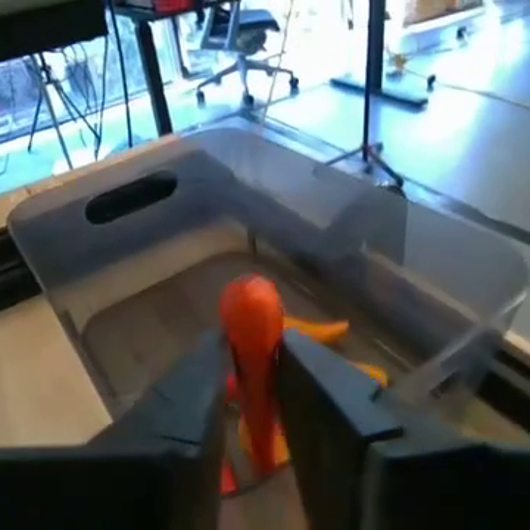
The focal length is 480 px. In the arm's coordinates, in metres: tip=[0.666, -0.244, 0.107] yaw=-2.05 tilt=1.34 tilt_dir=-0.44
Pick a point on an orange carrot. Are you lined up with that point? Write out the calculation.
Orange carrot: at (248, 312)
Going straight down, the gripper lands at: (260, 348)
Offset right in the image ≈ -0.001 m
Offset up in the image ≈ -0.002 m
Image right, in the arm's axes = (cos(yaw), sin(yaw)) = (cos(-2.05), sin(-2.05)) = (-0.461, -0.887)
Image up, in the arm's axes = (-sin(yaw), cos(yaw)) = (0.887, -0.461)
Move = offset right · image right + offset up · image up = -0.001 · (-0.461, -0.887) + (-0.002) · (0.887, -0.461) = (-0.001, 0.002) m
Goal = tip + move = (0.666, -0.244) + (-0.001, 0.002) = (0.665, -0.242) m
Distance to move = √((-0.001)² + 0.002²) = 0.002 m
Lined up (within 0.02 m)? 0.002 < 0.02, so yes
